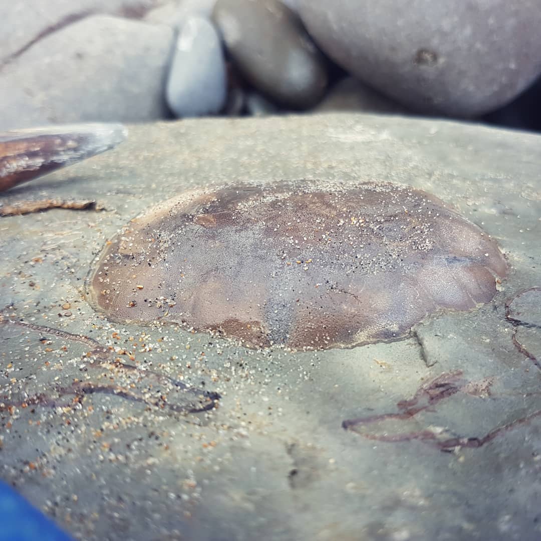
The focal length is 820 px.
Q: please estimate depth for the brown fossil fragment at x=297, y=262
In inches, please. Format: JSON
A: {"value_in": 7.3}
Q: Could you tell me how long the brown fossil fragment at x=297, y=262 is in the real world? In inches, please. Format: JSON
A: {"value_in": 3.7}
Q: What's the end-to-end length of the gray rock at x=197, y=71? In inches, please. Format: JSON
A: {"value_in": 1.7}
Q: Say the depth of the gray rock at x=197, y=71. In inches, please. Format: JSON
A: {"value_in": 13.6}
